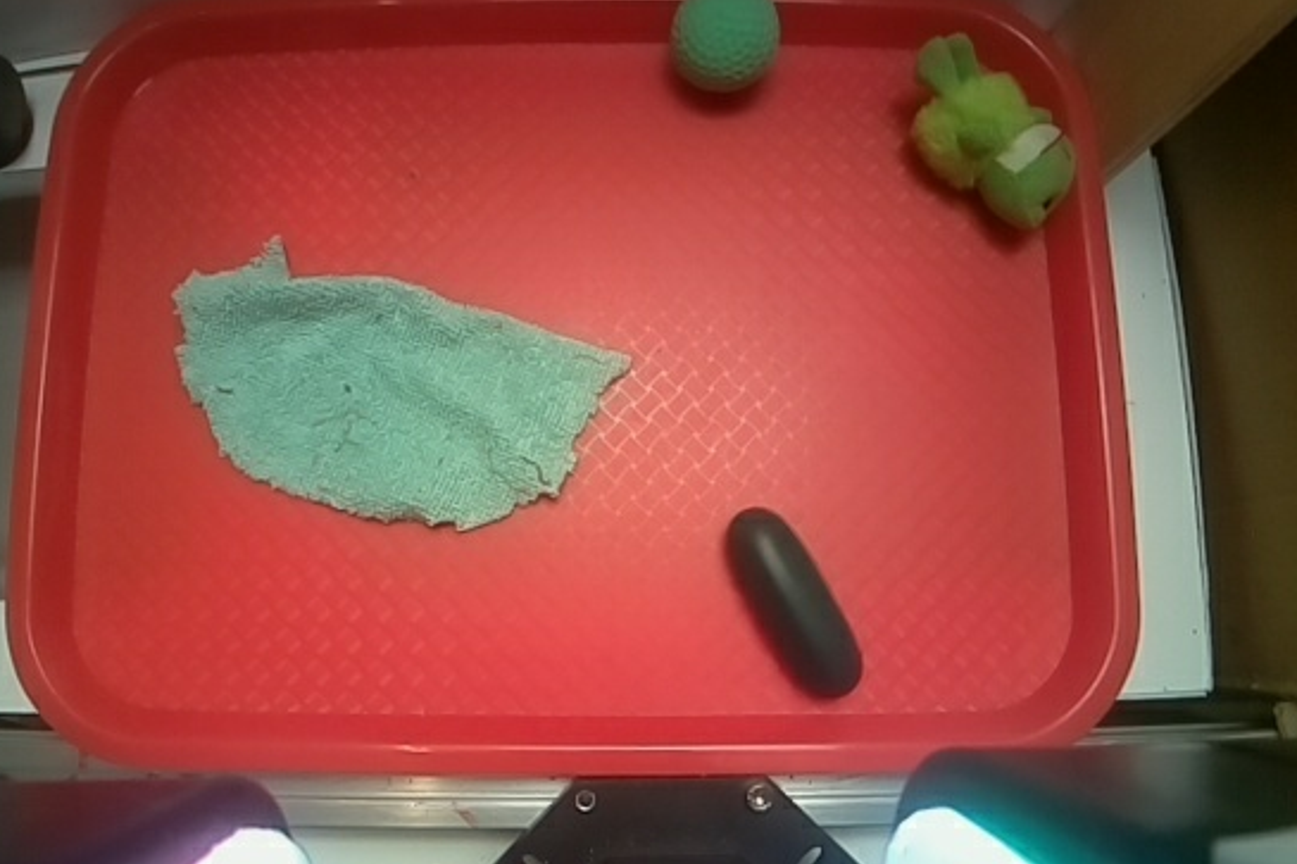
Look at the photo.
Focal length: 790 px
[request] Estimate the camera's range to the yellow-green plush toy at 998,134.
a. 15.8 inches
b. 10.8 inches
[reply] b. 10.8 inches
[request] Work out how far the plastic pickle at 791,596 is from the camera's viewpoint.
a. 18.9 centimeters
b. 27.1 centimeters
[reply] b. 27.1 centimeters
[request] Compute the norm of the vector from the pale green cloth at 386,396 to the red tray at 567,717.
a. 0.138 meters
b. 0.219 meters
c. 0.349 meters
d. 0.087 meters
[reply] a. 0.138 meters
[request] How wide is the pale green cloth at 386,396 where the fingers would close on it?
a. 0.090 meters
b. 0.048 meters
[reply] a. 0.090 meters
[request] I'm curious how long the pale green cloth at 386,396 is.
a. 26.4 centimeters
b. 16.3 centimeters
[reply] b. 16.3 centimeters
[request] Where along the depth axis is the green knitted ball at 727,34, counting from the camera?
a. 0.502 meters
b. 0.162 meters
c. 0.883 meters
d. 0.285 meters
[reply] d. 0.285 meters
